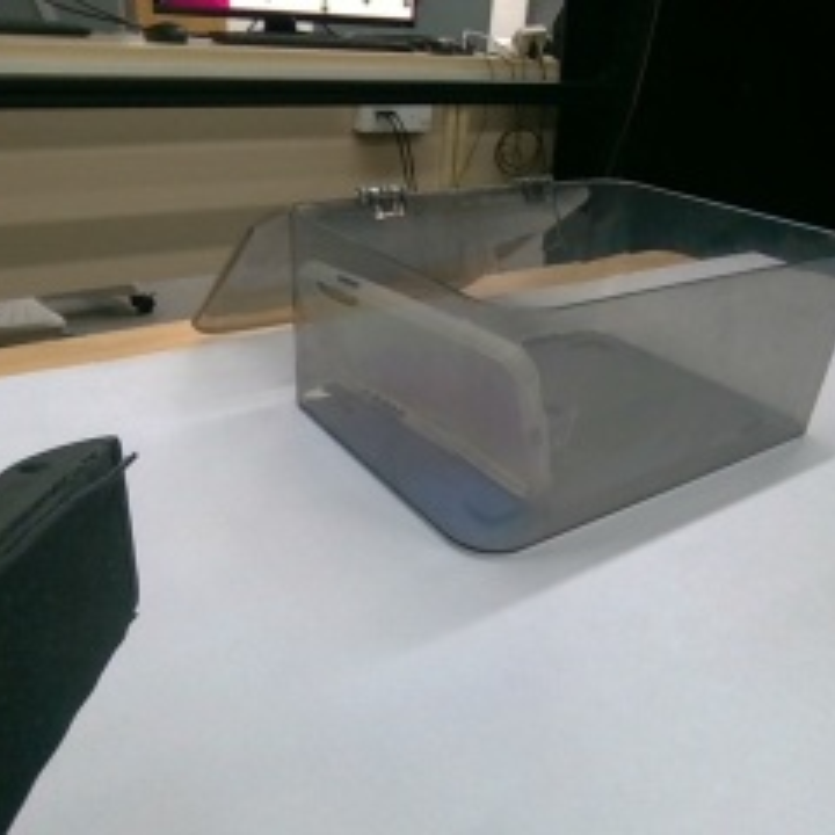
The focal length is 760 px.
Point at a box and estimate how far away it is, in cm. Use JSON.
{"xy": [565, 335], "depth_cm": 24.3}
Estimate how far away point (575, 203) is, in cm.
45.6
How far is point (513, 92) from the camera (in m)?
1.342
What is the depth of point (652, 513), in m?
0.313
